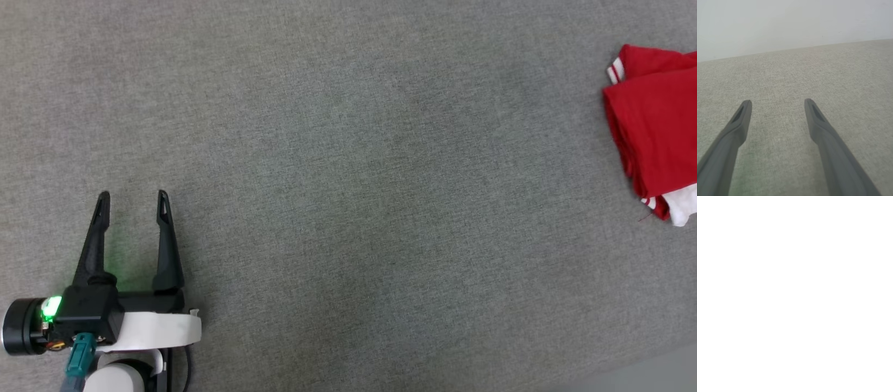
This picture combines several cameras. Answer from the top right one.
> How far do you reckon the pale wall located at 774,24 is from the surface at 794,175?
0.448 m
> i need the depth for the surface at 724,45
0.423 m
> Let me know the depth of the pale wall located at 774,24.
0.425 m
